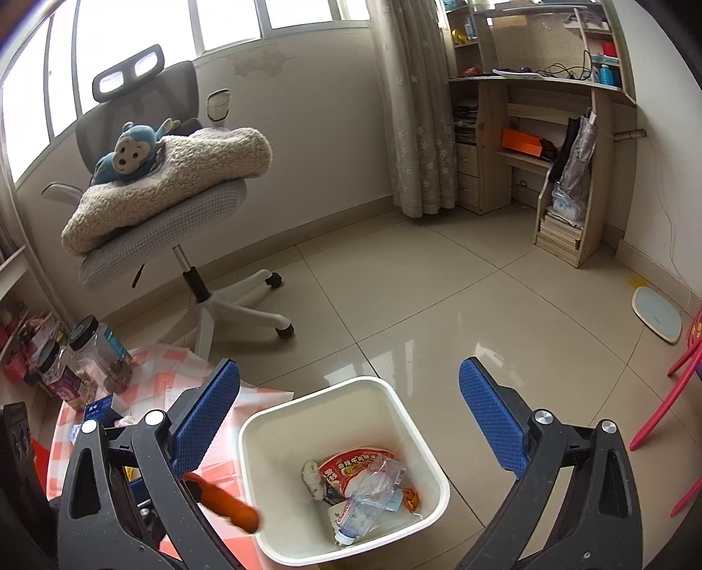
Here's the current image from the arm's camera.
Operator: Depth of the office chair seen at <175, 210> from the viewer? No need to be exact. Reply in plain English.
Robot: In this image, the depth of the office chair seen at <175, 210> is roughly 45 centimetres.
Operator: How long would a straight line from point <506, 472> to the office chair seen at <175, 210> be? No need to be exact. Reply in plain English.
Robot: The real-world distance between point <506, 472> and the office chair seen at <175, 210> is approximately 87 centimetres.
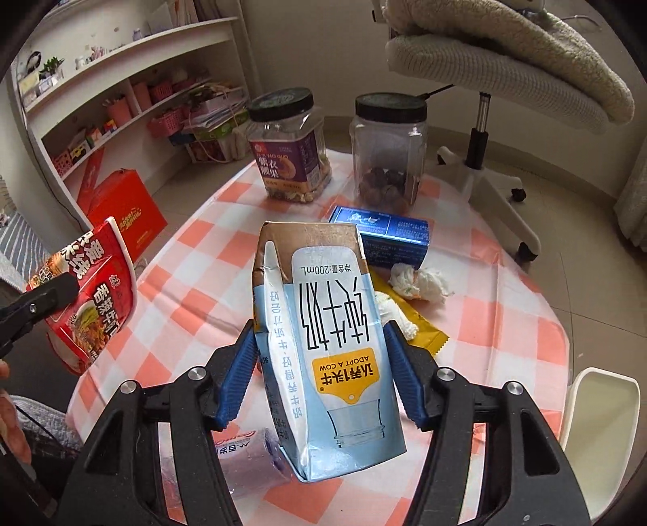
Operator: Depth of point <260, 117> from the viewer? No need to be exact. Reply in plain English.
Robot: In this image, the depth of point <260, 117> is roughly 28 centimetres.
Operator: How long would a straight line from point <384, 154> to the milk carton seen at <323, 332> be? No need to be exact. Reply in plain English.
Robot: The real-world distance between point <384, 154> and the milk carton seen at <323, 332> is approximately 26 centimetres.
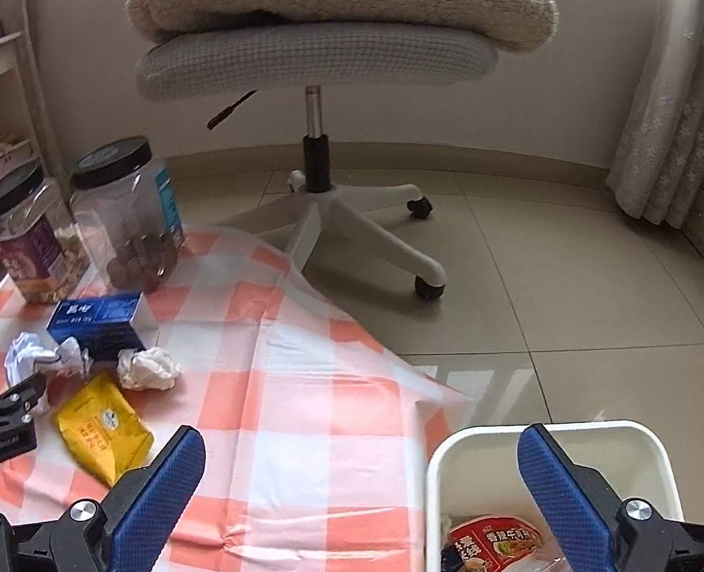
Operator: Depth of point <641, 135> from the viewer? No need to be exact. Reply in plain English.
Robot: In this image, the depth of point <641, 135> is roughly 86 centimetres.
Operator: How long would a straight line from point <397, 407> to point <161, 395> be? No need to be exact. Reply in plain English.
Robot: The real-world distance between point <397, 407> and point <161, 395> is approximately 20 centimetres.
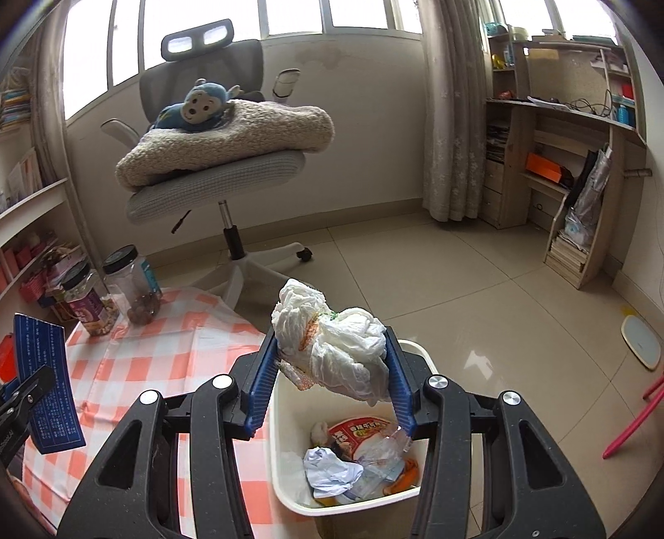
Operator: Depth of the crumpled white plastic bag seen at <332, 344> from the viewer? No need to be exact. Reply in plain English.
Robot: In this image, the depth of the crumpled white plastic bag seen at <332, 344> is roughly 10 centimetres.
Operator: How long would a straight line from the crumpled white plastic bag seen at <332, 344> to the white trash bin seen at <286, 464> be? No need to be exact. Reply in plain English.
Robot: The real-world distance between the crumpled white plastic bag seen at <332, 344> and the white trash bin seen at <286, 464> is approximately 26 centimetres.
